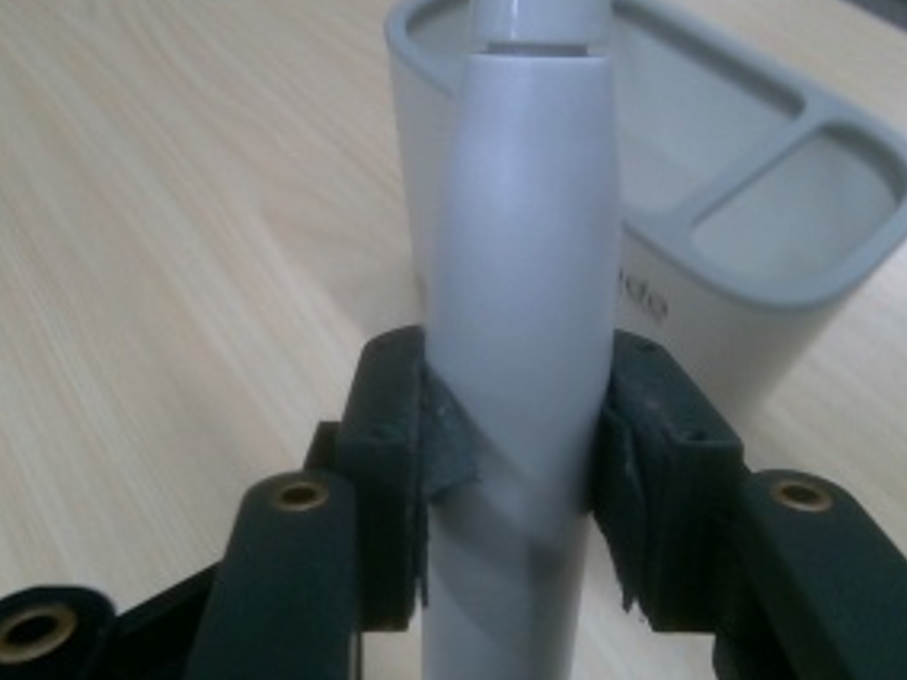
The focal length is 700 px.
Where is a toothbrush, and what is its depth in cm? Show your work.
Location: (525, 234)
Edges: (426, 329), (611, 341)
Span in the image = sqrt((611 - 426)^2 + (341 - 329)^2) = 185 px
Real span ≈ 2.3 cm
Distance from the camera = focal length * real span / span in the image = 700 * 2.3 / 185 = 8.7 cm
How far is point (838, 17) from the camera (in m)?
0.405
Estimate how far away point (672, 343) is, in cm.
17.7
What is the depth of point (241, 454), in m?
0.252
